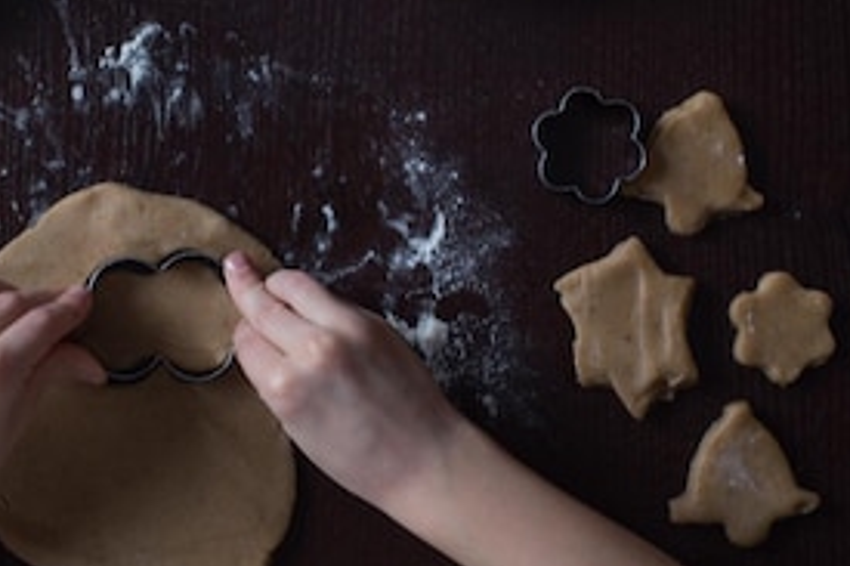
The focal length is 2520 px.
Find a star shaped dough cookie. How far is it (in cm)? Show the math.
Location: (629, 326)
Endpoints: (607, 255), (650, 406)
Apparent span = √((650 − 607)² + (406 − 255)²) = 157 px
True span ≈ 6.2 cm
Distance = focal length × true span ÷ apparent span = 2520 × 6.2 ÷ 157 = 99.5 cm
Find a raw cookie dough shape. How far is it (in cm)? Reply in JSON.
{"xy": [140, 443], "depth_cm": 99.8}
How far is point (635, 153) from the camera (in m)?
1.01
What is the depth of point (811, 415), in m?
1.00
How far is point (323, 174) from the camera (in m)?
1.01
